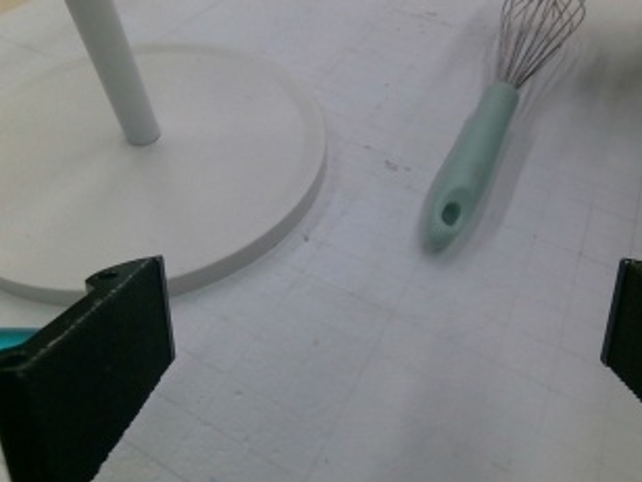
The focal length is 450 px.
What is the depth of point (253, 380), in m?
0.18
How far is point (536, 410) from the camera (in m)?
0.18
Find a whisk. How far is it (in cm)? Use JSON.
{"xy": [534, 34], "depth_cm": 37.7}
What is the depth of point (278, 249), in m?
0.23
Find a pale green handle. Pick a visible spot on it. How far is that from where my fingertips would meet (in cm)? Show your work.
Where the fingertips would meet: at (380, 280), depth ~ 11.4 cm
Pale green handle: at (472, 159), depth ~ 23.8 cm
Forward = object depth - fingertip depth = 23.8 - 11.4 = 12.4 cm
Right of the fingertips ~ 5.9 cm
Down from the fingertips ~ -5.5 cm
Straight-line distance = sqrt(forward**2 + right**2 + down**2) = sqrt(12.4**2 + 5.9**2 + (-5.5)**2) = 14.8 cm
